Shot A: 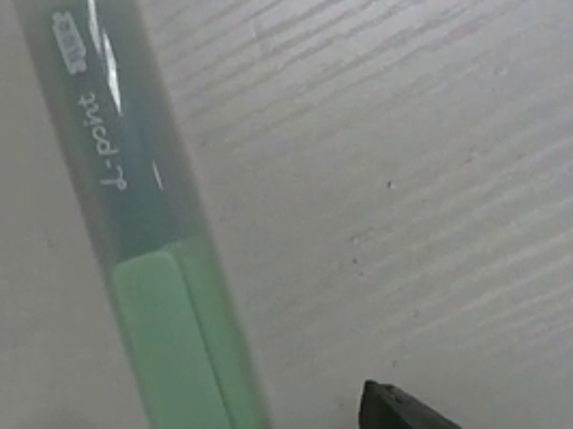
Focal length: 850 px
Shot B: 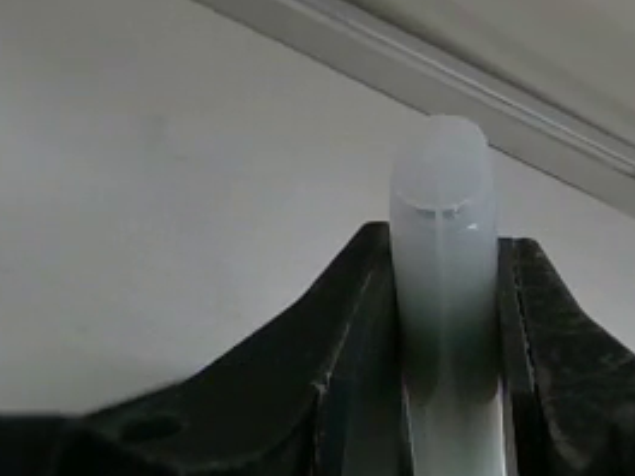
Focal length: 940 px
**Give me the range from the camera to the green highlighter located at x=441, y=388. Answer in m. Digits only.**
0.124

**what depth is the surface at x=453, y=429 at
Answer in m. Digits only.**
0.128

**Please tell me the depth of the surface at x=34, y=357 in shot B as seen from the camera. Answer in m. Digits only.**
0.387

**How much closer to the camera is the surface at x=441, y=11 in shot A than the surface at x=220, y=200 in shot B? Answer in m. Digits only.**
0.250

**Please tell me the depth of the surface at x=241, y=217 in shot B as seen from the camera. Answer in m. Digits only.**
0.425

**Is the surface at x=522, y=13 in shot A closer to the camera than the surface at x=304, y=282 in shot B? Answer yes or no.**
yes

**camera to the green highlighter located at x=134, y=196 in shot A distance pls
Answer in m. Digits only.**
0.170

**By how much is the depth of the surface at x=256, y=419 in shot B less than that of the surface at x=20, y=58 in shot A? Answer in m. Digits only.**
0.107

